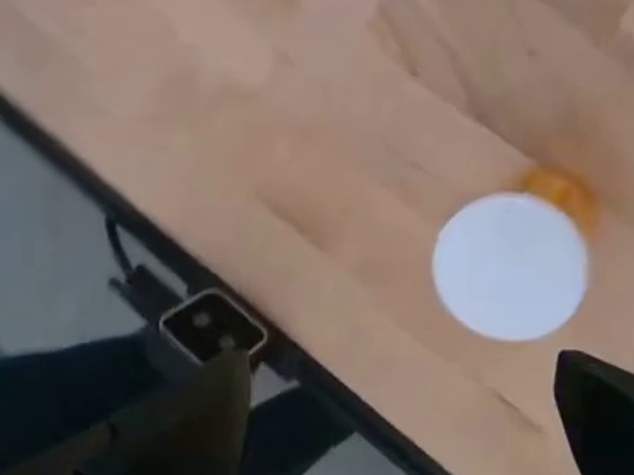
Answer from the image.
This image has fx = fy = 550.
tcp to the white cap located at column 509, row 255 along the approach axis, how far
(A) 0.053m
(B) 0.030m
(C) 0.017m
A

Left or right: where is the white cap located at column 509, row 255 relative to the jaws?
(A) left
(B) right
B

